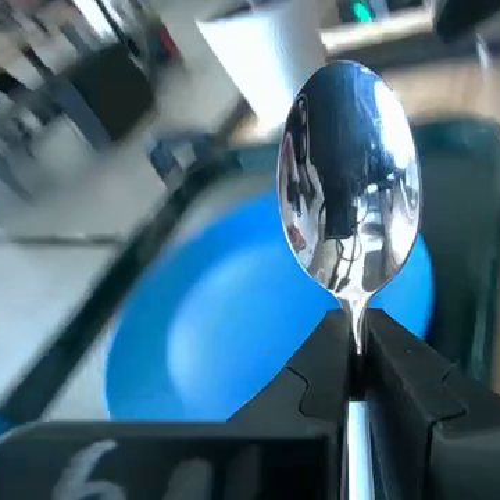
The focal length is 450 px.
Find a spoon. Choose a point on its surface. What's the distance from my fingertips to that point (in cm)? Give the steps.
Where the fingertips would meet: pixel (360, 332), depth: about 11.0 cm
Spoon: pixel (347, 154), depth: about 10.4 cm
Ahead = object depth - fingertip depth = 10.4 - 11.0 = -0.6 cm
Right of the fingertips: about -0.3 cm
Down from the fingertips: about -4.2 cm
Total distance = sqrt(ahead^2 + right^2 + down^2) = sqrt((-0.6)^2 + (-0.3)^2 + (-4.2)^2) = 4.3 cm
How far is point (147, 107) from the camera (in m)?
3.545
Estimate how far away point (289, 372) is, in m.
0.072
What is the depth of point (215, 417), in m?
0.290
